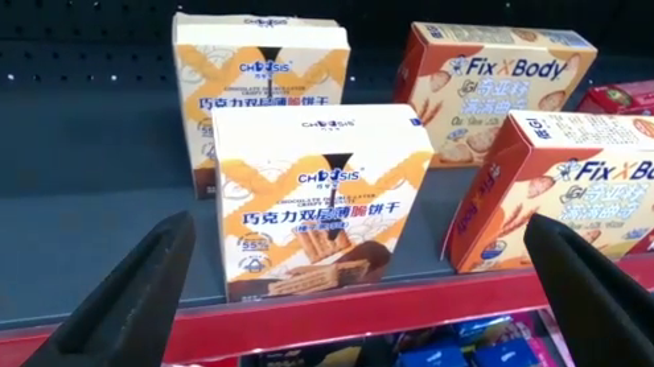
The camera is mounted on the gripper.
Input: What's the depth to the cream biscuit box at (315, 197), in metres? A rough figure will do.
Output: 0.24
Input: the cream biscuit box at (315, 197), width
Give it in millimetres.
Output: 118
